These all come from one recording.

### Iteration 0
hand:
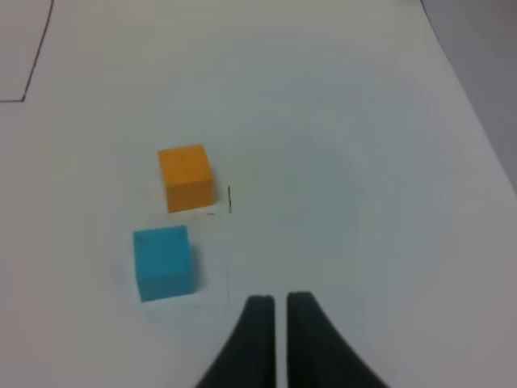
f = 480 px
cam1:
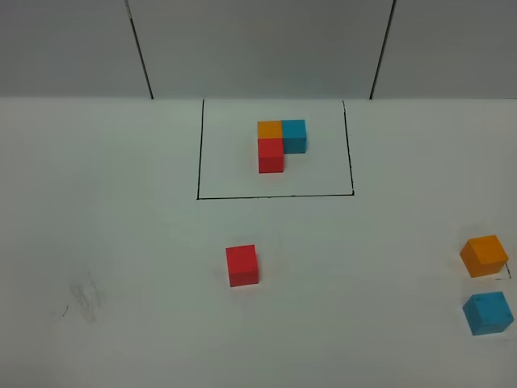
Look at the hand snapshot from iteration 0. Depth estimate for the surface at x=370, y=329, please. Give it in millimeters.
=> Maybe 369 mm.

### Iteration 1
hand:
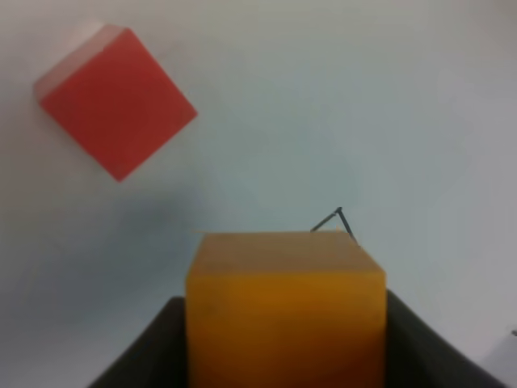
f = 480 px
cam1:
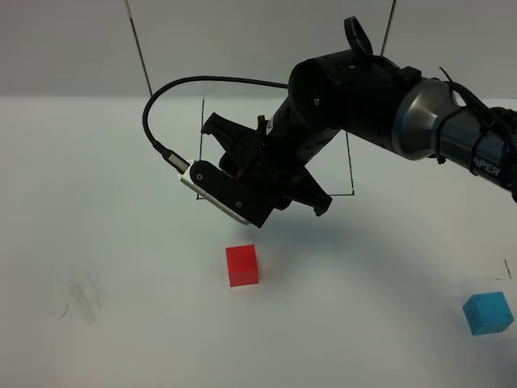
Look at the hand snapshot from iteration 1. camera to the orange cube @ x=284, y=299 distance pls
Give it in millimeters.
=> The orange cube @ x=284, y=299 sits about 99 mm away.

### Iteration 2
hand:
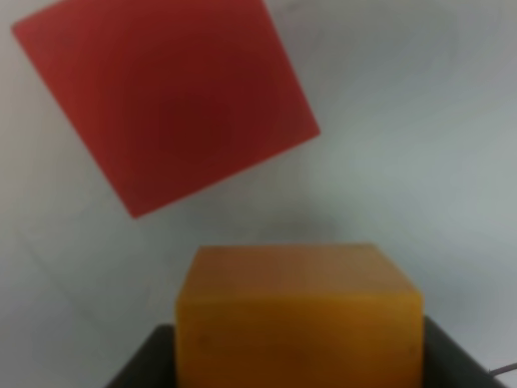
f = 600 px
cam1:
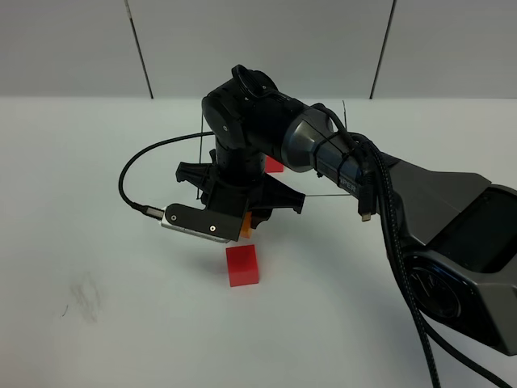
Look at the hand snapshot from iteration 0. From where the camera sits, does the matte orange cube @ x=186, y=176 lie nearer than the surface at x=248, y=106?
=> Yes
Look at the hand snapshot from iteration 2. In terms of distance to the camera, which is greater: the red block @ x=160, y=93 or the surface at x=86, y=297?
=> The surface at x=86, y=297, it's more distant.
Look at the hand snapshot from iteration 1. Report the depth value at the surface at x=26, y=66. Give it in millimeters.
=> Approximately 195 mm.
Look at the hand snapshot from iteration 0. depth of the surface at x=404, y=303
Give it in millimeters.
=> 385 mm from the camera.
